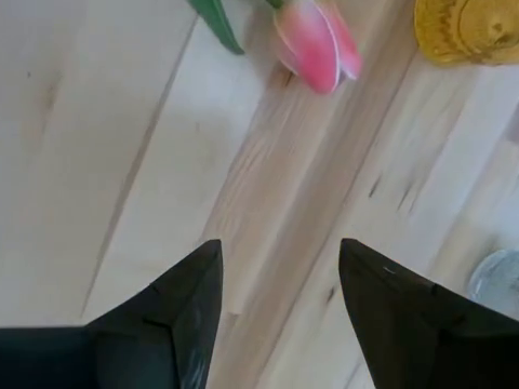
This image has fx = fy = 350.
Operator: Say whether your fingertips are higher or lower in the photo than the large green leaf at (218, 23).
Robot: lower
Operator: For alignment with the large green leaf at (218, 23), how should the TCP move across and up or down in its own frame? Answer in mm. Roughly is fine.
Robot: left: 24; up: 75
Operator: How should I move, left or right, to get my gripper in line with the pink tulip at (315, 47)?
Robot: right
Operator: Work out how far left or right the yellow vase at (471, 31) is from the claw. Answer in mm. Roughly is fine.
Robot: right: 100
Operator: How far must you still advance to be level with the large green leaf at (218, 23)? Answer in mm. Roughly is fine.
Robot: 84
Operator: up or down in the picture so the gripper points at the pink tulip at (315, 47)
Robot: up
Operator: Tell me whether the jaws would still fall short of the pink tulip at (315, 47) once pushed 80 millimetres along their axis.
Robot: nope
